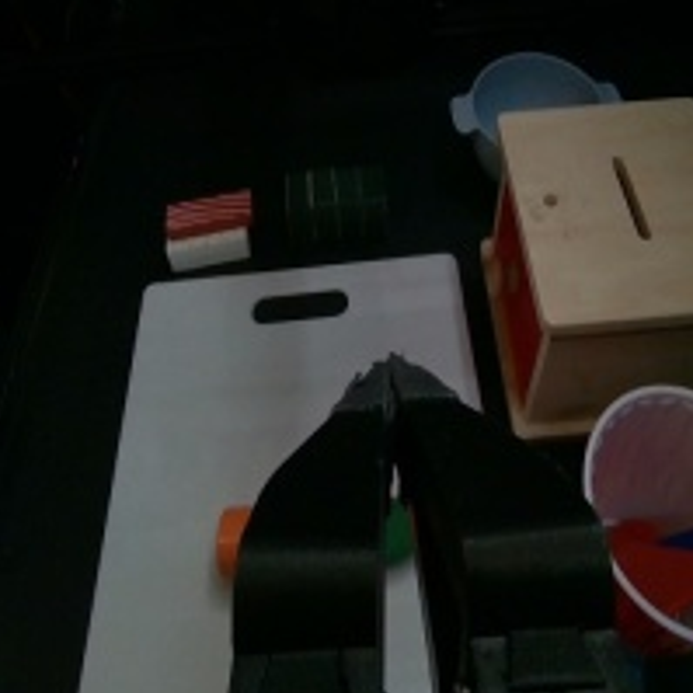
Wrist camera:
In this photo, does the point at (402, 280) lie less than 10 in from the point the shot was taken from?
no
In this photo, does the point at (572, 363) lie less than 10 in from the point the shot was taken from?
no
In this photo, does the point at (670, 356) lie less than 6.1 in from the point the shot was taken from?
no
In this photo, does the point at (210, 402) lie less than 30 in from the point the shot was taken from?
yes
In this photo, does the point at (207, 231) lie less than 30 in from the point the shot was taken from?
yes
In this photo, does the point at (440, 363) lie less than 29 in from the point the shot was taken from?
yes
